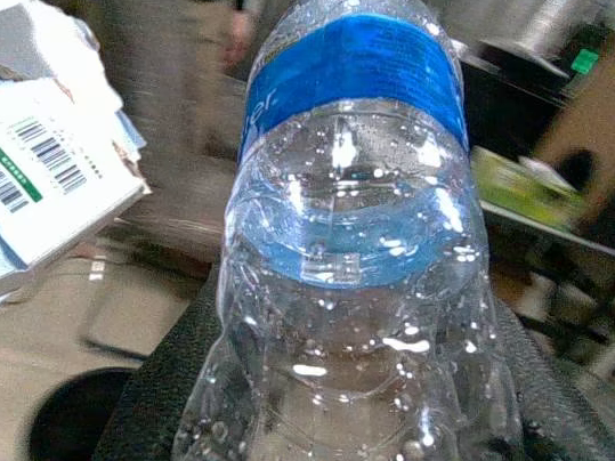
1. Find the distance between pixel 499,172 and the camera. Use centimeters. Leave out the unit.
84.1
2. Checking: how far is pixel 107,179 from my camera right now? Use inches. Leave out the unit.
7.2
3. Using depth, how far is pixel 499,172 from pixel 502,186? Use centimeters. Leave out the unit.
2.6
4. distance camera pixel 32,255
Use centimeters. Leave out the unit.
15.8
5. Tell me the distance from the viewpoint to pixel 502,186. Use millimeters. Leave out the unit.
841
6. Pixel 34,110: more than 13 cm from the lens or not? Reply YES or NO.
YES.
